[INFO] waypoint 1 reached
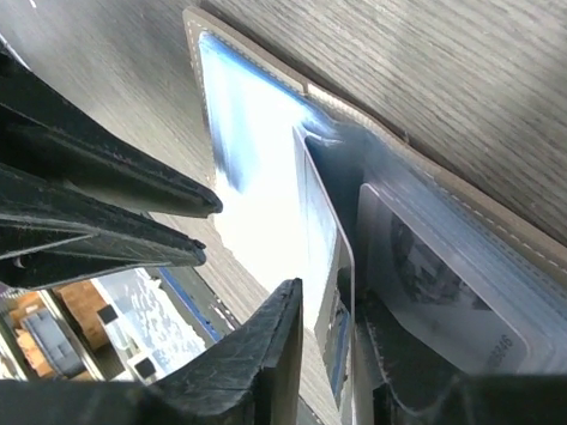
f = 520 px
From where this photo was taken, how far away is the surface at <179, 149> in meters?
It's about 0.253 m away.
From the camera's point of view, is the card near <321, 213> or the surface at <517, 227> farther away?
The card near <321, 213>, I'd say.
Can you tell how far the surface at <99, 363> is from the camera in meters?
Close to 3.756 m.
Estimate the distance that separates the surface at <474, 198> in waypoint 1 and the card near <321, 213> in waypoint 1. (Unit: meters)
My estimate is 0.045 m.
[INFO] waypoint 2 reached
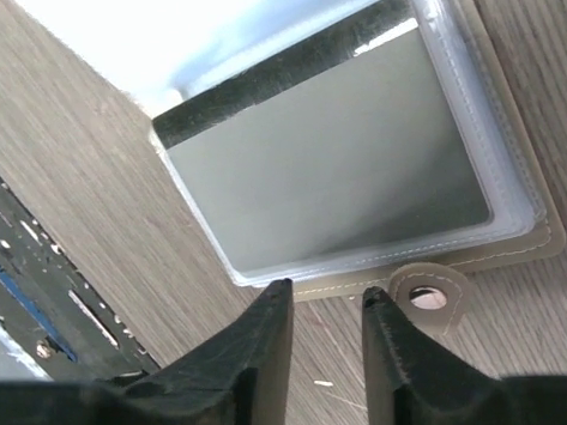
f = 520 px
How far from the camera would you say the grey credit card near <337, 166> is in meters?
Approximately 0.129 m.
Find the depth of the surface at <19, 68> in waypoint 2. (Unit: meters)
Roughly 0.190 m from the viewpoint.
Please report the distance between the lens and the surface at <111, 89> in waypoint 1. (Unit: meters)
Close to 0.295 m.
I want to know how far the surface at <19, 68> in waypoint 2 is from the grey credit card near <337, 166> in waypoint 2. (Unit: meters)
Close to 0.127 m.
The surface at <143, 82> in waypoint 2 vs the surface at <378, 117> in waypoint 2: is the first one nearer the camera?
no
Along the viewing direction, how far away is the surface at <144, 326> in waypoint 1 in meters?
About 0.671 m.
